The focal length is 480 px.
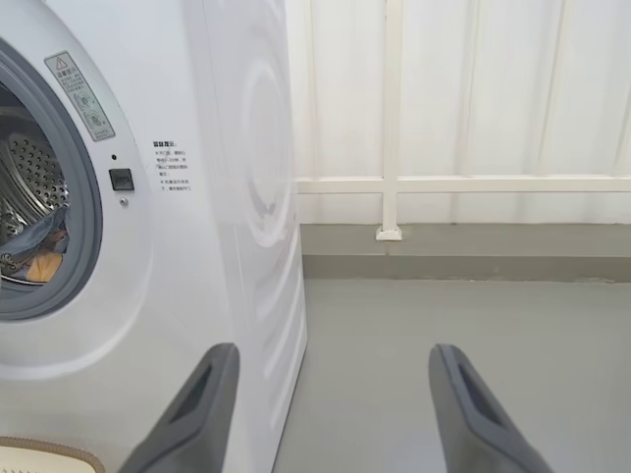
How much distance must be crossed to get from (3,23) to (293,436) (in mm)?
616

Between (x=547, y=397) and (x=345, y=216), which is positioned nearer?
(x=547, y=397)

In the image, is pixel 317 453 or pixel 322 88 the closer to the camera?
pixel 317 453

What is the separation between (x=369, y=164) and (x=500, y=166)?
12.59 inches

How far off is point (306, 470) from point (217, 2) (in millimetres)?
581

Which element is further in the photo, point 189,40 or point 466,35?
point 466,35

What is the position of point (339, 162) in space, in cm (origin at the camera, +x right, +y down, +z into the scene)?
(6.0, -18.2, 120.7)

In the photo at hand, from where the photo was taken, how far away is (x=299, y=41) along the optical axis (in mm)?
1105

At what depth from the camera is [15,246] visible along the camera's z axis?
0.625 metres

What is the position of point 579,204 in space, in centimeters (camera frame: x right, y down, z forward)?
(68.4, -8.3, 124.6)

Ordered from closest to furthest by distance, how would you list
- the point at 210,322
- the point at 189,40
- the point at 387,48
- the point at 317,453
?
the point at 189,40 < the point at 210,322 < the point at 317,453 < the point at 387,48

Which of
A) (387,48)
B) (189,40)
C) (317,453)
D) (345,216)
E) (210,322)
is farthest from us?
(345,216)

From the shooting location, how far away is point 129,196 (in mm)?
469

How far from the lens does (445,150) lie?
3.878 feet

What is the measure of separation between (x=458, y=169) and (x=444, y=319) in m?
0.393

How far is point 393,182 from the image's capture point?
117.3 cm

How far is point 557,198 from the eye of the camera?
4.088 ft

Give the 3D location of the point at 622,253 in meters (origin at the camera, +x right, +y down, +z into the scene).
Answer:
(0.717, 0.039, 1.111)

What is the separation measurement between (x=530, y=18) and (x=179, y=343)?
3.319ft

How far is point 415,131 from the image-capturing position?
117.3 centimetres

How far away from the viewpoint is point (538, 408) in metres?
0.740

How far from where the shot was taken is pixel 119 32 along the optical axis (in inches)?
15.72

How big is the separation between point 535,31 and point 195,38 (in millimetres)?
925
